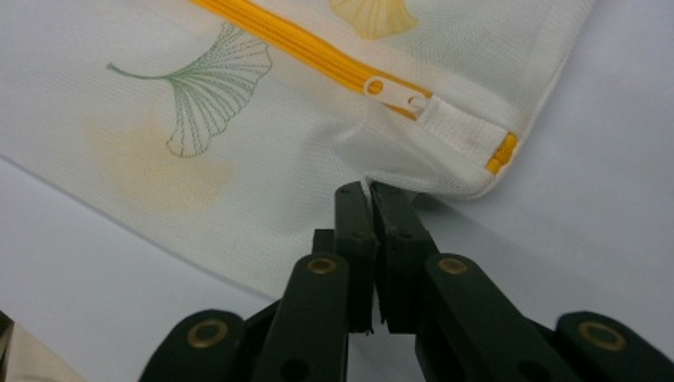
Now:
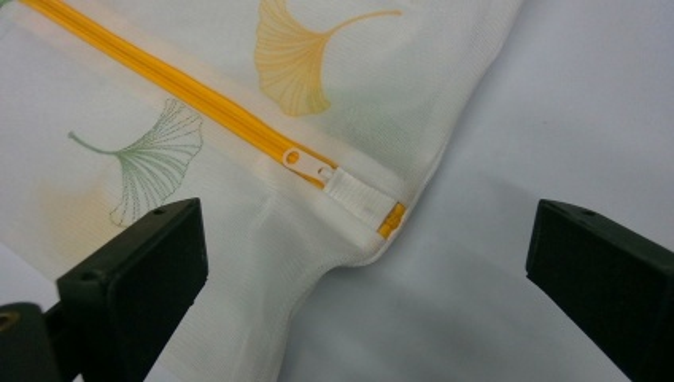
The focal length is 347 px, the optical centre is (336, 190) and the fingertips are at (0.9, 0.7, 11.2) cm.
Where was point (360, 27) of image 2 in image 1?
out of view
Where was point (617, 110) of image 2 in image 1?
out of view
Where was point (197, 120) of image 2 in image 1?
[262, 43]
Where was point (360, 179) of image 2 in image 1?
[460, 108]
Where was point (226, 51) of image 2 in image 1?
out of view
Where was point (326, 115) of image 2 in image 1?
[412, 34]
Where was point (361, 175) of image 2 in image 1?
[461, 103]
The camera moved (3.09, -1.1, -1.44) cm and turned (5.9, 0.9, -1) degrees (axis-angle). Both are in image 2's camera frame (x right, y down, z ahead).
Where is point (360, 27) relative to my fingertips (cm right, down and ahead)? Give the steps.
Same point in image 1: out of view, so can't triangulate
Depth by eye ≈ 14.4 cm
Right of the camera = (x − centre x) × depth / focal length = (360 − 336) × 14.4 / 347 = 1.0 cm
Down from the camera = (y − centre y) × depth / focal length = (27 − 190) × 14.4 / 347 = -6.8 cm
From the fingertips = (right, down, depth) − fingertips = (1.0, -6.8, 14.4) − (0.9, 0.7, 11.2) = (0.1, -7.5, 3.2) cm
Between the fingers? no
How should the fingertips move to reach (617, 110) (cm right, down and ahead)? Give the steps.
Same point in image 1: out of view, so can't triangulate
Depth by eye ≈ 12.5 cm
Right of the camera ≈ 10.3 cm
Down from the camera ≈ -2.9 cm
From the fingertips = (right, down, depth) − fingertips = (10.3, -2.9, 12.5) − (0.9, 0.7, 11.2) = (9.4, -3.6, 1.3) cm
Between the fingers? no
